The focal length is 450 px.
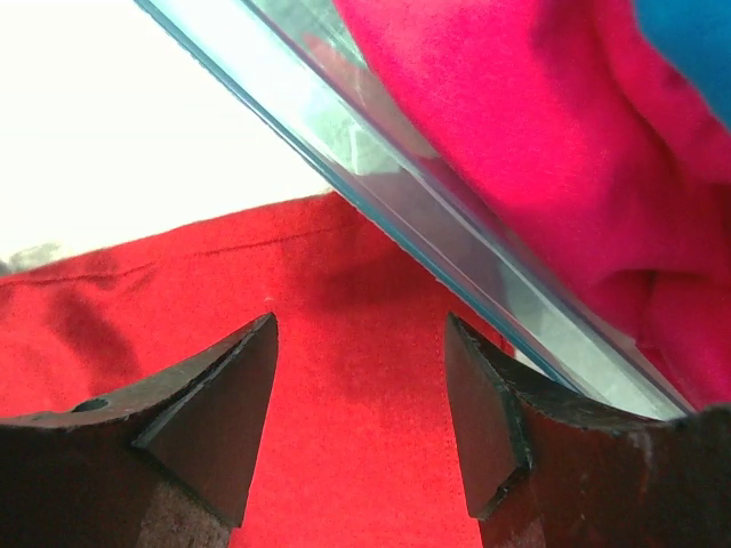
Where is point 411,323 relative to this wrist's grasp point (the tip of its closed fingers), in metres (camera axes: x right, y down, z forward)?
(0.020, 0.002, 0.025)

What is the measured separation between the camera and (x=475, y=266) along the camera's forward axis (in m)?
0.166

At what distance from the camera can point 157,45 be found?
0.153 meters

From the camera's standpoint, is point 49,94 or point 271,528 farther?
point 271,528

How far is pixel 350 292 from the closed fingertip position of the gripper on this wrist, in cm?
2.6

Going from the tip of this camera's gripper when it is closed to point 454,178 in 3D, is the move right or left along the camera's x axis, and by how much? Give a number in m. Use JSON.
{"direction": "right", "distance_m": 0.033}

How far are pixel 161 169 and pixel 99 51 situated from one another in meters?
0.044

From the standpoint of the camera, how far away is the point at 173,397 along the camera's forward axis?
0.080 m

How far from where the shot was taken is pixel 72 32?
15.4 cm

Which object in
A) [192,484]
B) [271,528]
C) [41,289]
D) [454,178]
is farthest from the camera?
[271,528]

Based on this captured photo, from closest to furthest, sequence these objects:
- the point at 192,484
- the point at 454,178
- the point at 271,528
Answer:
the point at 192,484 < the point at 454,178 < the point at 271,528

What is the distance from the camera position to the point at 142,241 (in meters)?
0.173

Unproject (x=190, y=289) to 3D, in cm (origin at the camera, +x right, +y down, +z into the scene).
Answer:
(-7.2, 0.7, 17.6)

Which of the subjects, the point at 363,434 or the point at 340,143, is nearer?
the point at 340,143

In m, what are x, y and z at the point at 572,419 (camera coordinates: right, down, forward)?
(0.029, 0.022, 0.066)

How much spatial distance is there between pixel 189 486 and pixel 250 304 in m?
0.100

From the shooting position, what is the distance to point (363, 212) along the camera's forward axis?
16.3 centimetres

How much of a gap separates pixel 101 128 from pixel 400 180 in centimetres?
11.1

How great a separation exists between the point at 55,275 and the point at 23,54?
0.264 feet

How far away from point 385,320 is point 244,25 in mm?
115

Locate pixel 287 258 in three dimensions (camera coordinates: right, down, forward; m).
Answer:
(-0.033, -0.005, 0.170)

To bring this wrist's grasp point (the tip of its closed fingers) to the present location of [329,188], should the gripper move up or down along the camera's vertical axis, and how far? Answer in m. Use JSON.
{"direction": "up", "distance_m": 0.048}

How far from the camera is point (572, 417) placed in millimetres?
68

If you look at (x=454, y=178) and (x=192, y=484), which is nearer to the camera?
(x=192, y=484)

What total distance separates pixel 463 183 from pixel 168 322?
0.127m

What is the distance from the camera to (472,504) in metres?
0.105

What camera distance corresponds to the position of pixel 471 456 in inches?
4.16
